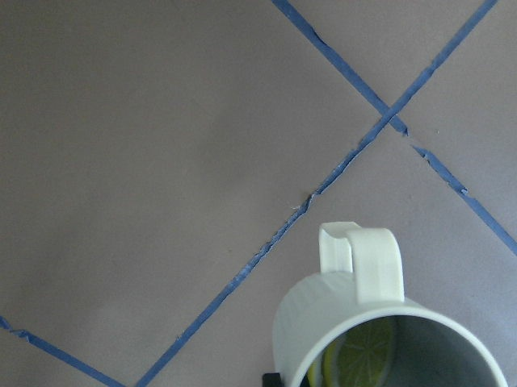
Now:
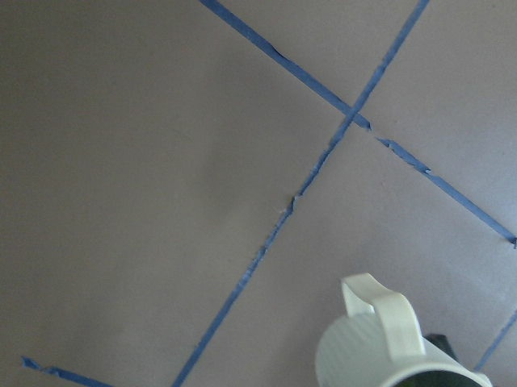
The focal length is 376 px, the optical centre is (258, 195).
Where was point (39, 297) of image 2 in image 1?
[25, 253]
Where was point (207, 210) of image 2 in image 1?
[215, 191]
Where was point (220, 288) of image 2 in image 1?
[216, 279]
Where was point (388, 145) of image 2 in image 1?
[423, 155]
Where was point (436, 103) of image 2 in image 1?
[484, 119]
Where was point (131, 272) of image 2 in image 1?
[124, 244]
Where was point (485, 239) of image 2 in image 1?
[514, 280]
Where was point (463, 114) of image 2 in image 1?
[512, 136]
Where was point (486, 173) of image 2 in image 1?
out of view
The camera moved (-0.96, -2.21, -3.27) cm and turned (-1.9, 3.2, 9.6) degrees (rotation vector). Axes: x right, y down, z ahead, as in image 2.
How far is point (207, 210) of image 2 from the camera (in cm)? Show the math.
Same point in image 1: (215, 191)
Lens distortion: small
With the camera's turn undone = (215, 191) rotated by (1.9, -3.2, -9.6) degrees = (193, 188)
Disparity in y = 188 - 210 = -22 px
Pixels from centre = 188 - 195 = -7 px
Depth = (focal length · move down - pixels from centre · move ahead) / disparity = (376 · (-2.21) - (-7) · (-3.27)) / (-22) = (-830.96 - 22.89) / (-22) = -853.85 / (-22) = 38.8 cm
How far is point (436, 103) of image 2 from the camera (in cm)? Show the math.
Same point in image 1: (484, 119)
Lens distortion: small
With the camera's turn undone = (484, 119) rotated by (1.9, -3.2, -9.6) degrees = (442, 74)
Disparity in y = 74 - 103 = -29 px
Pixels from centre = 74 - 195 = -121 px
Depth = (focal length · move down - pixels from centre · move ahead) / disparity = (376 · (-2.21) - (-121) · (-3.27)) / (-29) = (-830.96 - 395.67) / (-29) = -1226.63 / (-29) = 42.3 cm
